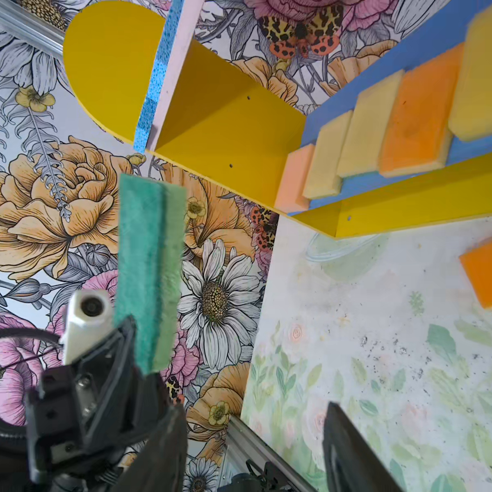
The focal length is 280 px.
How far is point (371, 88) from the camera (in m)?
0.371
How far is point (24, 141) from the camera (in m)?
0.609
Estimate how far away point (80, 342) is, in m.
0.260
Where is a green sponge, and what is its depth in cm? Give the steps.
Position in the image: (159, 228)
Edges: (145, 374), (153, 180)
Span in the image = √((153 - 145)² + (374 - 180)²) = 194 px
True span ≈ 11.7 cm
Distance = focal length × true span / span in the image = 280 × 11.7 / 194 = 16.9 cm
